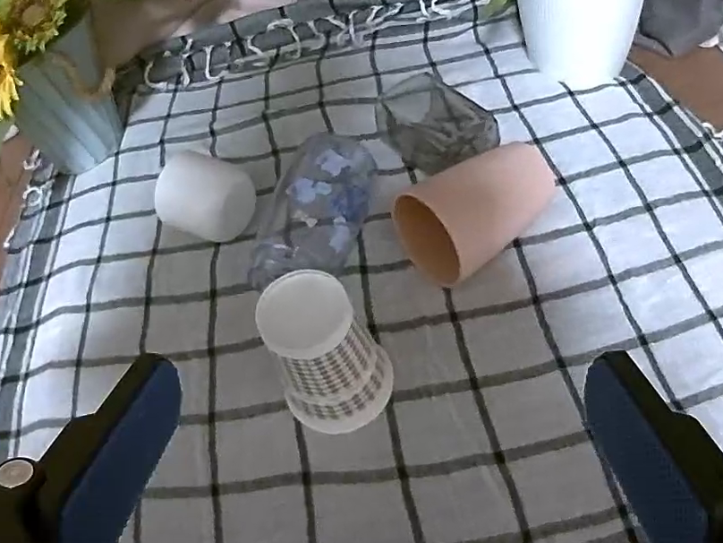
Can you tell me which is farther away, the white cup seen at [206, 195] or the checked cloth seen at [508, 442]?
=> the white cup
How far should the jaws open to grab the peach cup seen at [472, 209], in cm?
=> 6.7 centimeters
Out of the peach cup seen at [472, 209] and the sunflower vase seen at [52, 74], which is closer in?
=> the peach cup
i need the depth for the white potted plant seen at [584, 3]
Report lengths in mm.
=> 459 millimeters
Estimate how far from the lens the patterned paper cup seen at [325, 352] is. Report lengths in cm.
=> 27.8 centimeters
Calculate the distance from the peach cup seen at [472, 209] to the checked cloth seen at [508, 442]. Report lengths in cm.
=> 15.1 centimeters
